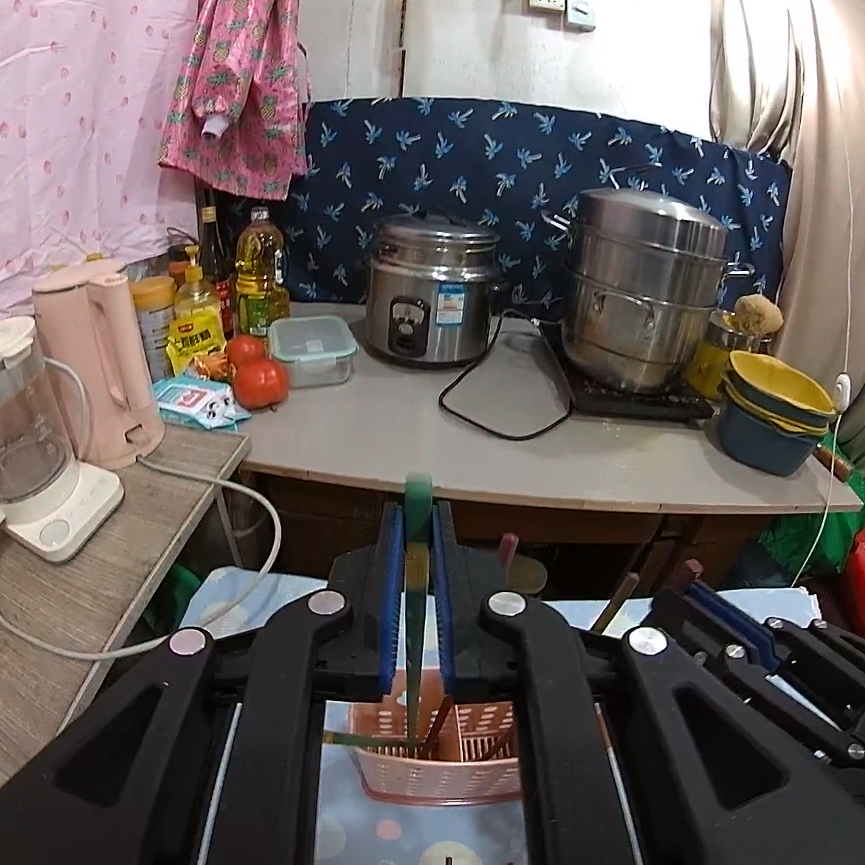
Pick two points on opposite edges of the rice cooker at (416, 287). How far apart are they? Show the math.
Real size ≈ 24.7 cm
Edge pixels: (368, 285), (502, 293)
Size in the image = √((502 - 368)² + (293 - 285)²) = 134 px
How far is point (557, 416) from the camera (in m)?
0.72
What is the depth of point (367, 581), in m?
0.09
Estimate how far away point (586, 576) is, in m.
0.97
